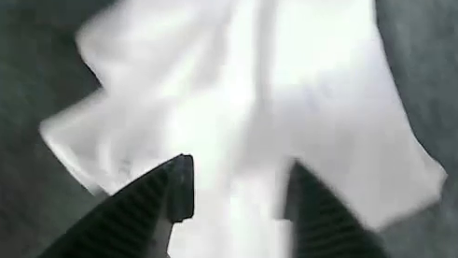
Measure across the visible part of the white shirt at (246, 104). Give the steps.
Real size ~ 16.7 cm
Opposite edges: (107, 192), (376, 24)
Size in the image = sqrt((376 - 107)**2 + (192 - 24)**2) = 317 px
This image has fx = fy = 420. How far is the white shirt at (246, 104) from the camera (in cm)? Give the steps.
Distance = focal length * real size / size in the image = 420 * 16.7 / 317 = 22.1 cm
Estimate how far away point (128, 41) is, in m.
0.213
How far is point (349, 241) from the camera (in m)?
0.092
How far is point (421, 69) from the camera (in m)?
0.224
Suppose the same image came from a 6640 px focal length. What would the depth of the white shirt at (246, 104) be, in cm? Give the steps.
Distance = focal length * real size / size in the image = 6640 * 16.7 / 317 = 349.8 cm
